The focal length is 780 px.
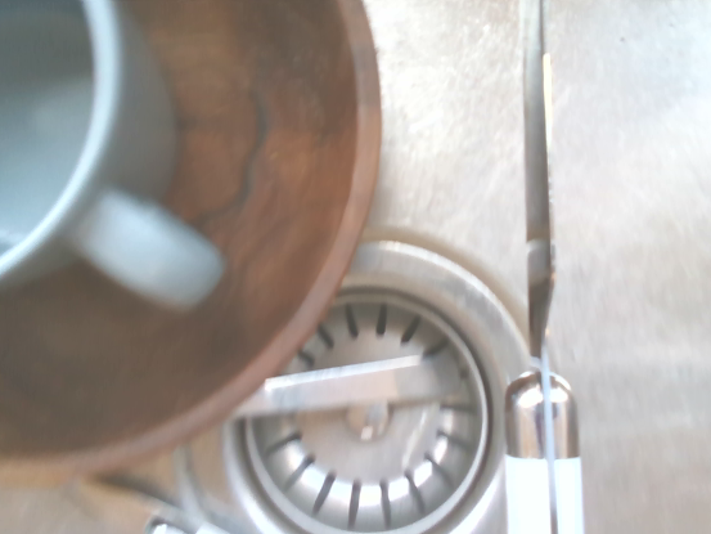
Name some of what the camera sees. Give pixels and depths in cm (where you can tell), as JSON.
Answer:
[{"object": "strainer", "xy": [369, 484]}, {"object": "knife", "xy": [544, 425]}, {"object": "flat metal strip", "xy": [345, 385]}, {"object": "wooden bowl", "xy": [265, 117], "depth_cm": 22.7}]

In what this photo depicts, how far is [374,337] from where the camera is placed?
0.245 metres

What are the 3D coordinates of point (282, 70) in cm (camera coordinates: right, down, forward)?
(-2.1, -5.5, 21.9)

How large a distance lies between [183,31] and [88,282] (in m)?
0.081

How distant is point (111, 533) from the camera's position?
0.810 feet

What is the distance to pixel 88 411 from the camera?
22.0 centimetres

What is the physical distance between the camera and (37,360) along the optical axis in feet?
0.760

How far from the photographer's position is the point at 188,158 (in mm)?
233

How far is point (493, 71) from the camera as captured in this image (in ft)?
0.794

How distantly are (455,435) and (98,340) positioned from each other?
0.372ft

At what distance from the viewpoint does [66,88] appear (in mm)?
236

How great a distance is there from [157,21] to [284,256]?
78 mm

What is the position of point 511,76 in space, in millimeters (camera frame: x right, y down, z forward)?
(49, -59, 242)

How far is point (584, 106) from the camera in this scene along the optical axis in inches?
9.41
